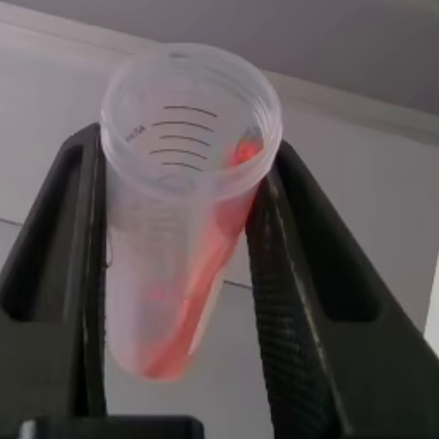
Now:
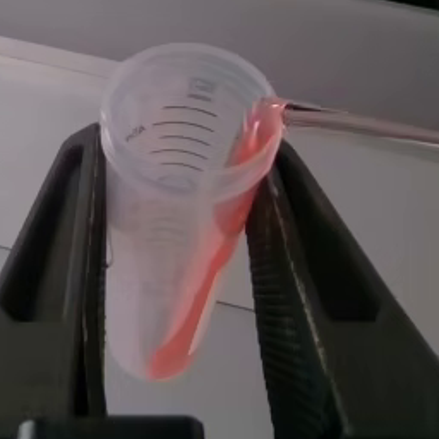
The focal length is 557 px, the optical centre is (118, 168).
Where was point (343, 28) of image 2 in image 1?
[321, 0]
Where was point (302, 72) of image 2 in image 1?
[278, 44]
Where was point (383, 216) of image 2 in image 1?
[351, 187]
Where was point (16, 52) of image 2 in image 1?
out of view
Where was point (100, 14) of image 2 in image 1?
out of view
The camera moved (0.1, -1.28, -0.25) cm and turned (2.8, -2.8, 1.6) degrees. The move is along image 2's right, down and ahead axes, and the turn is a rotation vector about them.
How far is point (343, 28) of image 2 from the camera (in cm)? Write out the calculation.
In image 1: (321, 0)
Lens distortion: small
Corrected for the turn = (321, 0) rotated by (-2.8, 2.8, -1.6) degrees = (345, 20)
Shift in y = 20 - 28 = -8 px, too small to triangulate
Estimated depth: about 95.9 cm
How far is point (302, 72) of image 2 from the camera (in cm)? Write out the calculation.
In image 1: (278, 44)
Lens distortion: small
Corrected for the turn = (278, 44) rotated by (-2.8, 2.8, -1.6) degrees = (303, 66)
Shift in y = 66 - 72 = -6 px, too small to triangulate
Estimated depth: about 100.8 cm
